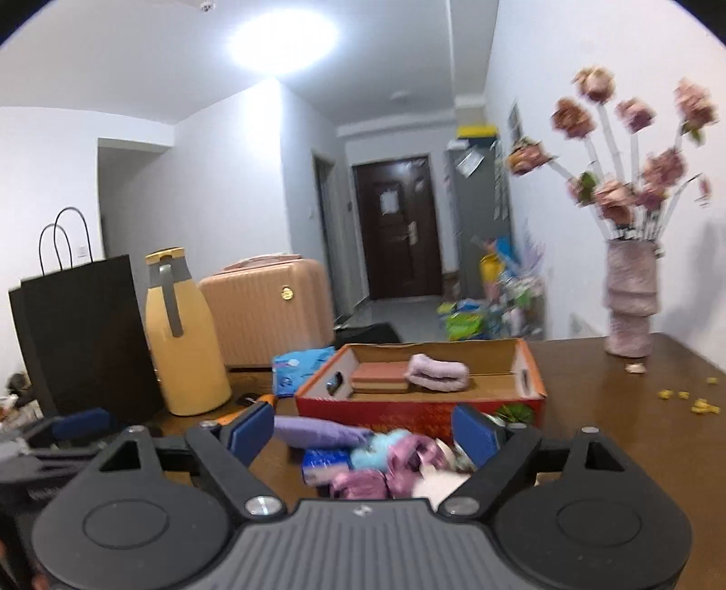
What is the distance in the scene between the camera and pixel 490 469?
0.068 metres

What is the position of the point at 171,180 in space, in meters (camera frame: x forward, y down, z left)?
(3.069, -1.648, 2.156)

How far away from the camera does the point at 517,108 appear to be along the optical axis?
1795mm

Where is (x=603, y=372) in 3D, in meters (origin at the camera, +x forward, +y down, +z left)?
(0.519, 0.083, -0.453)

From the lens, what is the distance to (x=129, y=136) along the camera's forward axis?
93.06 inches

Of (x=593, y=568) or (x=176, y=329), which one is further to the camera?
(x=176, y=329)

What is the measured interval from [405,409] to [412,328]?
3.285 m

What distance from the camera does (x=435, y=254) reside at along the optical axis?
190.05 inches

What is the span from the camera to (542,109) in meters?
1.319

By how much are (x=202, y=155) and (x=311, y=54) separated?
1.532 meters

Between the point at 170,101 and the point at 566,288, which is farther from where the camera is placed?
the point at 170,101

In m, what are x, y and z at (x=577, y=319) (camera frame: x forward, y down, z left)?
(1.372, -0.043, -1.009)

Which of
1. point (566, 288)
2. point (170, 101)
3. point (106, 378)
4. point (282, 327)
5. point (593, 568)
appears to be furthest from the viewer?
point (170, 101)

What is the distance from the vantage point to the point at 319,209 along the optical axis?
3.662m

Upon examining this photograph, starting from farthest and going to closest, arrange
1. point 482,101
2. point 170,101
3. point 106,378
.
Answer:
point 482,101, point 170,101, point 106,378

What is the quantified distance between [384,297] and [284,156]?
111.37 inches

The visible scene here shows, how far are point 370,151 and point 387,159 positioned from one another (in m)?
0.292

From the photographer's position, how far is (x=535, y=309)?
2.035m

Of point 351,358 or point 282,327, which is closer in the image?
point 351,358

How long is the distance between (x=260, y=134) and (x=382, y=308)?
2.852 m

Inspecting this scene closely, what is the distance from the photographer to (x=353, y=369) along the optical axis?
2.101 ft

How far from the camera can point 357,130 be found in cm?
431.0

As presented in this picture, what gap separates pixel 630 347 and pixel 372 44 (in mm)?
3019
